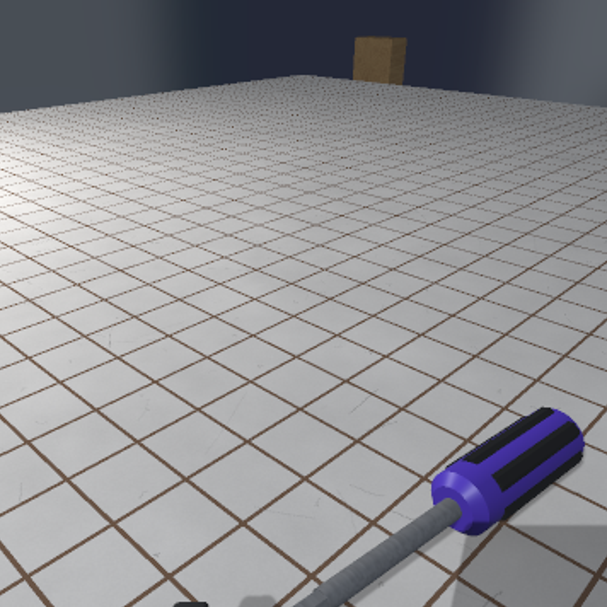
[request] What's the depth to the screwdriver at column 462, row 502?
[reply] approx. 6 inches
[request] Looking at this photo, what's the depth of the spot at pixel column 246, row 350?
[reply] approx. 10 inches
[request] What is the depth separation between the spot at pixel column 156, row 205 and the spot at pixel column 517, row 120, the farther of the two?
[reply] approx. 12 inches
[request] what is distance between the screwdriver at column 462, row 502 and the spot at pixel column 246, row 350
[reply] approx. 5 inches
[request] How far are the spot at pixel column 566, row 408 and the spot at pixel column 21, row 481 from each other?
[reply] approx. 8 inches
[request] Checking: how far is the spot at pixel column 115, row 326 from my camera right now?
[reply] approx. 11 inches
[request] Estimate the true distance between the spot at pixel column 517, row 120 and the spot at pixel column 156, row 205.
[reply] approx. 20 inches
